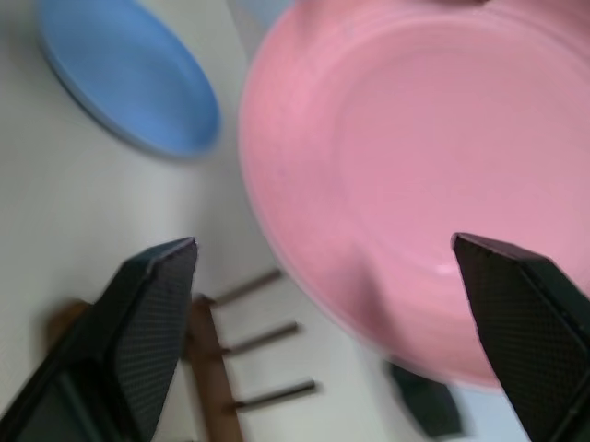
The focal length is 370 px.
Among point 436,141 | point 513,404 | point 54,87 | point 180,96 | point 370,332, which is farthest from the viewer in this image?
point 180,96

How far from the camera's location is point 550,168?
0.161 m

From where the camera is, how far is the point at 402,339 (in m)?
0.120

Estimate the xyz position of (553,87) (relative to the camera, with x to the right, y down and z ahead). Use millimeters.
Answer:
(128, -65, 175)

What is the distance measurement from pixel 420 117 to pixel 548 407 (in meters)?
0.133

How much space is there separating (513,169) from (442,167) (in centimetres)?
3.2

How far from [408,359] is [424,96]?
12.2 centimetres

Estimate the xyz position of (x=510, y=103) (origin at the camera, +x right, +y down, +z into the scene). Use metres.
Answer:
(0.106, -0.056, 0.173)

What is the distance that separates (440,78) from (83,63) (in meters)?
0.285

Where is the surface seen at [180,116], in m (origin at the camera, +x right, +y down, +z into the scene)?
(-0.118, -0.112, 0.389)

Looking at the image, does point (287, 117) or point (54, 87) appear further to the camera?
point (54, 87)

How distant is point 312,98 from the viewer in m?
0.170

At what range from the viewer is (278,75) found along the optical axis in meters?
0.162

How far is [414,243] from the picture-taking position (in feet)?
0.472

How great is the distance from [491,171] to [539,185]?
0.071ft

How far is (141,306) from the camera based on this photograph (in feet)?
0.215

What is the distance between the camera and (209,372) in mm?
264

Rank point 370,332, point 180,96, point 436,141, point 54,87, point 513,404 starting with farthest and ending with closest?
point 180,96 → point 54,87 → point 436,141 → point 370,332 → point 513,404

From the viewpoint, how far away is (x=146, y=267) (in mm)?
73

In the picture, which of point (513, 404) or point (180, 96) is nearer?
point (513, 404)

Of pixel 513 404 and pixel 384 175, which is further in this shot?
pixel 384 175

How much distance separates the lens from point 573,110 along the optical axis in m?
0.171

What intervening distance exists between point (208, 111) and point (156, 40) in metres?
0.095
